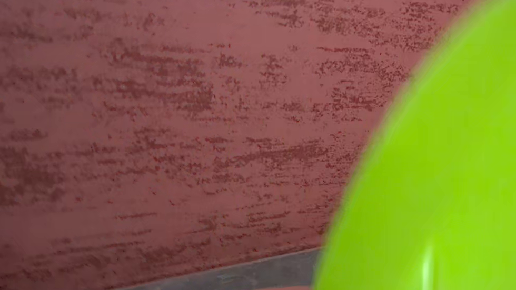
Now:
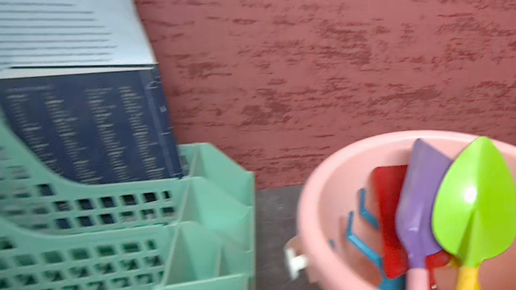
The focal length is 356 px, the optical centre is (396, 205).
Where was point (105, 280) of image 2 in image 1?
out of view
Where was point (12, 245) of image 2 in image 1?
out of view
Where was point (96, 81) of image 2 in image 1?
out of view
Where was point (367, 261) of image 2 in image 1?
out of view
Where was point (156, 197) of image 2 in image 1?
out of view
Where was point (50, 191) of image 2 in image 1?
out of view
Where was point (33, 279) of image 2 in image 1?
out of view
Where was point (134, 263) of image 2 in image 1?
out of view
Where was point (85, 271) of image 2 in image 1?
out of view
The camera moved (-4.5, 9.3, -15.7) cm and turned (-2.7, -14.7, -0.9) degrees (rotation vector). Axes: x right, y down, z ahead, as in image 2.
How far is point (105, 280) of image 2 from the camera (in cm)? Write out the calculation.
Match in image 1: out of view, so can't triangulate
Depth ~ 35.3 cm
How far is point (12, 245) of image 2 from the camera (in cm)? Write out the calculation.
Match in image 1: out of view, so can't triangulate
Depth ~ 31.6 cm
